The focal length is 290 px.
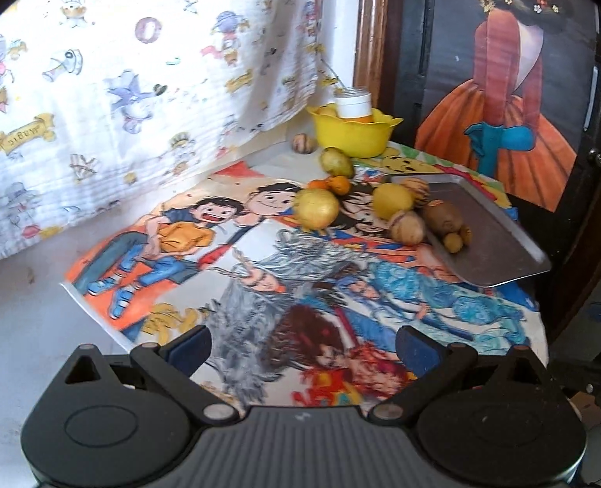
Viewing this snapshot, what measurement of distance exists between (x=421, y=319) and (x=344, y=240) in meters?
0.146

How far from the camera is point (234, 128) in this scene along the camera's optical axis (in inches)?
17.46

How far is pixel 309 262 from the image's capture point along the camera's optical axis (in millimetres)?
322

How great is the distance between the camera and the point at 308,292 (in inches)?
11.04

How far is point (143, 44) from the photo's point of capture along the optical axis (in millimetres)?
221

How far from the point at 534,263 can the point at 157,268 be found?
517 millimetres

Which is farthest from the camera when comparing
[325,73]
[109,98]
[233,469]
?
[325,73]

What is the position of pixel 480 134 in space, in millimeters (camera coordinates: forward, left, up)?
(773, -594, 372)

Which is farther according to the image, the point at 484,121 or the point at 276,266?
the point at 484,121

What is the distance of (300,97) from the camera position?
22.64 inches

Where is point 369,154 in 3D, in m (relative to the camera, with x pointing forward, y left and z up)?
(0.614, -0.153, 0.201)

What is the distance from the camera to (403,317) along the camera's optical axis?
0.264 meters

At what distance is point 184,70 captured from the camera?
0.282 m

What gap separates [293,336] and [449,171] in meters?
0.603

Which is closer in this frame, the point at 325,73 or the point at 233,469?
the point at 233,469

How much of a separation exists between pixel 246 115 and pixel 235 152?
0.228 ft

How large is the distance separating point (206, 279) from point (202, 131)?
0.672 ft

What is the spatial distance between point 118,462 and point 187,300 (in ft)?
0.765

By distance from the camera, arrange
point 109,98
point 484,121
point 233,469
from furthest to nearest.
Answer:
point 484,121
point 109,98
point 233,469

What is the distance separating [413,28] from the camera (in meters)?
0.689

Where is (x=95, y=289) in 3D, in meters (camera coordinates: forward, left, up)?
(0.253, 0.223, -0.047)

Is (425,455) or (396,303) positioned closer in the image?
(425,455)

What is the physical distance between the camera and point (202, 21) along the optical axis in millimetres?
265
